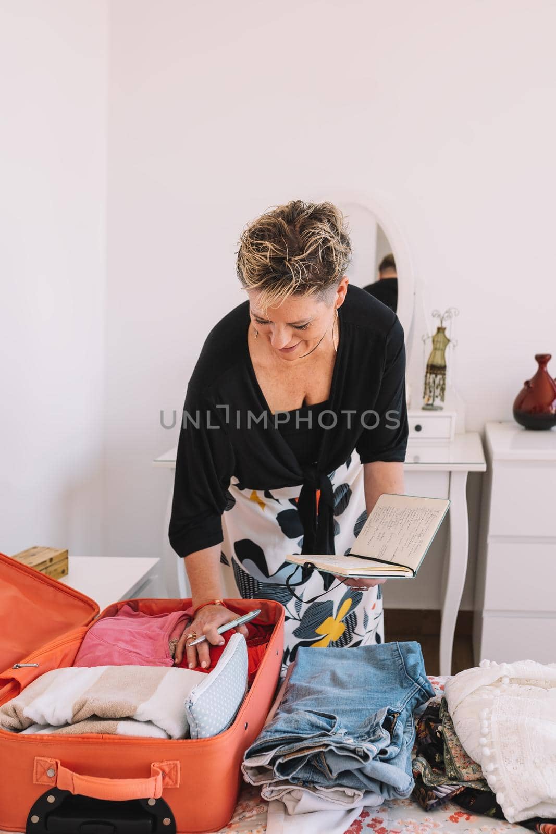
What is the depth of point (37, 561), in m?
1.822
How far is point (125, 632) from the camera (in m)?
1.083
